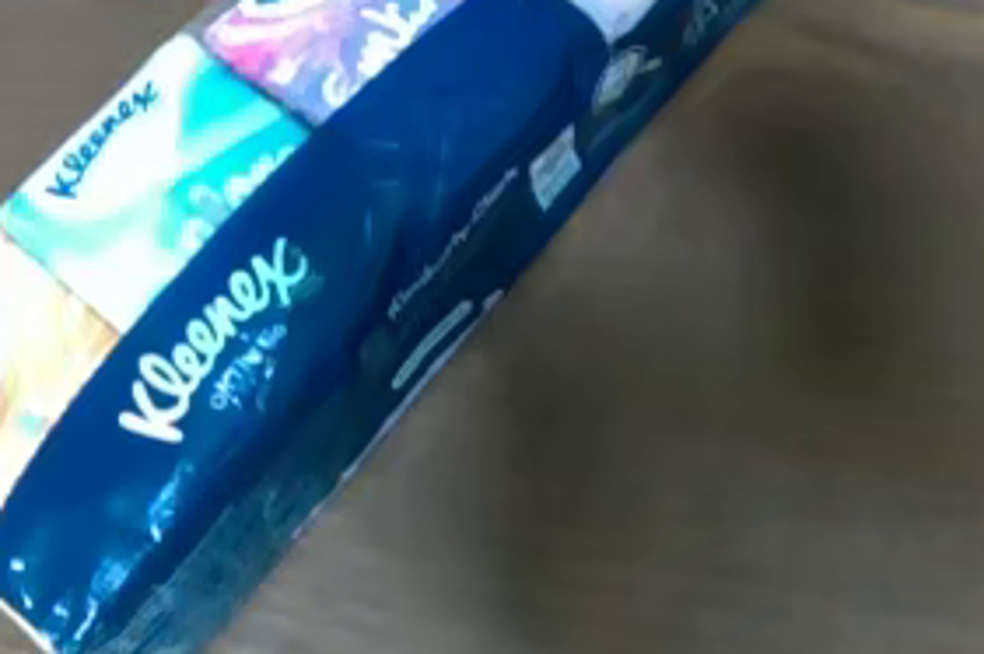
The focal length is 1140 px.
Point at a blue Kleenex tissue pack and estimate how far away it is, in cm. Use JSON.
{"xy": [313, 260], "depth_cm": 21.5}
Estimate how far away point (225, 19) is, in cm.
22.6
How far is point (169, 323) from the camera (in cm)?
21.3
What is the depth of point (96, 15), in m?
0.295
